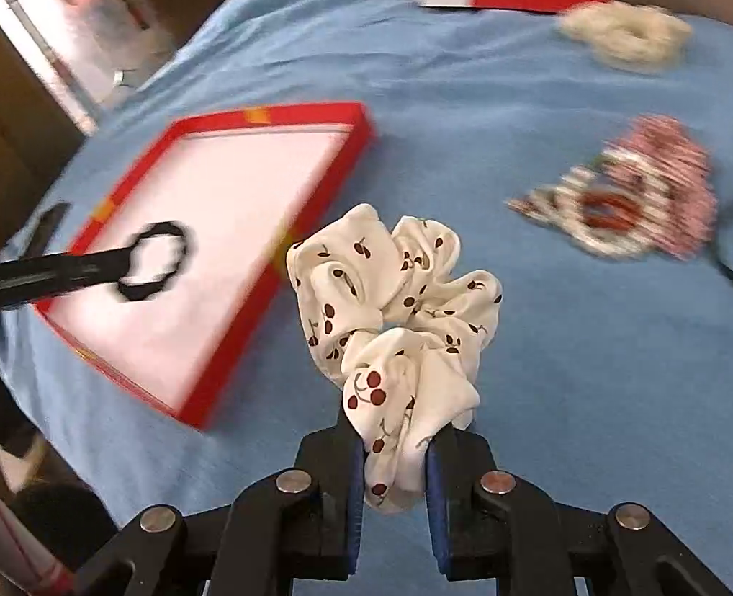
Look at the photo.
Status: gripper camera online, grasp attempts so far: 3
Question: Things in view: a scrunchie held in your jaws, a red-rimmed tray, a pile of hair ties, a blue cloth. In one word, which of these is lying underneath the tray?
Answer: Cloth

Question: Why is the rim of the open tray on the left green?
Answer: It isn't green; it's mostly red.

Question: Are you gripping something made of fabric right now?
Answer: Yes, a scrunchie.

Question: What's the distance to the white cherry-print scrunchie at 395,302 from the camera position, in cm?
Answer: Roughly 12.2 cm from the viewpoint.

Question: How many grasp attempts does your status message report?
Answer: 3 attempts

